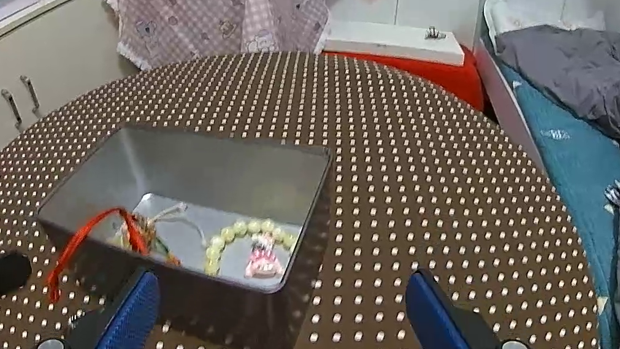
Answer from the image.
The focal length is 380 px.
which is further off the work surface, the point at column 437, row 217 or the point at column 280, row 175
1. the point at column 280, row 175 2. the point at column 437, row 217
1.
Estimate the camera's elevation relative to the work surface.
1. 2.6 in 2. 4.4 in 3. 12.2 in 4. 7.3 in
4.
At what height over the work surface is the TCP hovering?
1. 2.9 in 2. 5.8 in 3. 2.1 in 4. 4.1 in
1.
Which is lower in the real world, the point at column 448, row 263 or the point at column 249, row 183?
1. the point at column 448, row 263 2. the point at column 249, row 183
1.
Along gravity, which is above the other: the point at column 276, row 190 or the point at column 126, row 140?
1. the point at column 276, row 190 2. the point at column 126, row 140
2.
